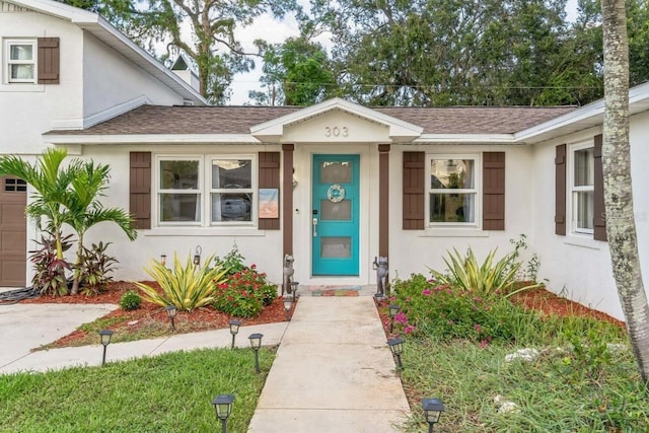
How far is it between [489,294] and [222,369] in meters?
3.43

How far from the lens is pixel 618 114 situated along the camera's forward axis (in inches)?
116

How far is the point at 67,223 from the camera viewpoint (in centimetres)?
703

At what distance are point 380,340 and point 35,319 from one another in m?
4.45

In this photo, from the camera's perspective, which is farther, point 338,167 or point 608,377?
point 338,167

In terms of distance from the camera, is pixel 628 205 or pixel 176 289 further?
pixel 176 289

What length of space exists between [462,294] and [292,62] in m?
18.0

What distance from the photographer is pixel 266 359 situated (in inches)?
161

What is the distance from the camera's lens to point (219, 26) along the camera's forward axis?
2022 centimetres

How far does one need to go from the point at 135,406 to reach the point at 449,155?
6.10m

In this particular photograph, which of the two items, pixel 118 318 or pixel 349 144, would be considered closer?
pixel 118 318

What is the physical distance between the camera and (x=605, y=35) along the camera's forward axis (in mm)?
3018

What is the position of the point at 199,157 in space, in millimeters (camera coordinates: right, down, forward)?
(-2174, -1021, 7562)

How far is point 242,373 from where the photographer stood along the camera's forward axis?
12.2ft

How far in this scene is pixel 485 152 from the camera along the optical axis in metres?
7.45

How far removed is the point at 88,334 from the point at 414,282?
4059 mm

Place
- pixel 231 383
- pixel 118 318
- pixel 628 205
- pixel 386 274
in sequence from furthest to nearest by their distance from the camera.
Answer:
pixel 386 274 → pixel 118 318 → pixel 231 383 → pixel 628 205

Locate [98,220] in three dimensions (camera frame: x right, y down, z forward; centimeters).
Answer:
(-350, 6, 676)

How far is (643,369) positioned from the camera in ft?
9.66

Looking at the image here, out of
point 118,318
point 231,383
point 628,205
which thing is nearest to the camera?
point 628,205

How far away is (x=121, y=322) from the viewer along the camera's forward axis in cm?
539

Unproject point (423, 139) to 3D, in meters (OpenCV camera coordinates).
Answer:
(1.59, -1.24, 7.02)

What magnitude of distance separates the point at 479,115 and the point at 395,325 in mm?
5594
